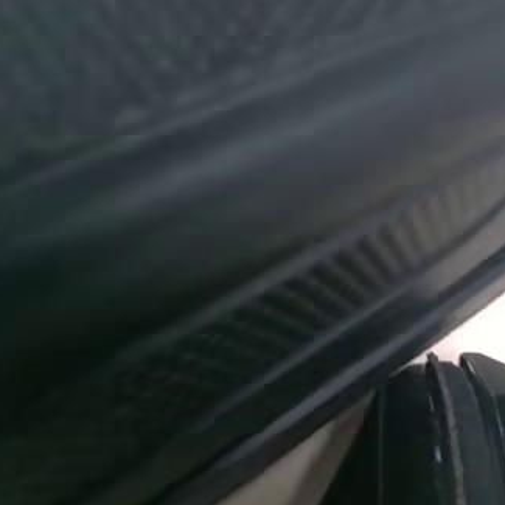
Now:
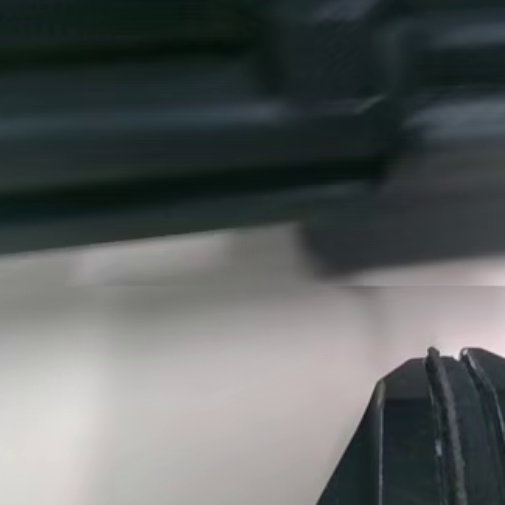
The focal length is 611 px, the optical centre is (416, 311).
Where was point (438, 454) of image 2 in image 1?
on the gripper
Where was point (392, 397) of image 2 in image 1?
on the gripper
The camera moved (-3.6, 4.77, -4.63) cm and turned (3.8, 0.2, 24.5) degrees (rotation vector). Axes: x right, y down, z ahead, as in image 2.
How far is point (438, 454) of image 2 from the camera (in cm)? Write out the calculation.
Match in image 1: it moves with the camera, so can't triangulate
Depth by eye ≈ 6.5 cm
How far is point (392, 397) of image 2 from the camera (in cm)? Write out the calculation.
Match in image 1: it moves with the camera, so can't triangulate
Depth by eye ≈ 7.3 cm
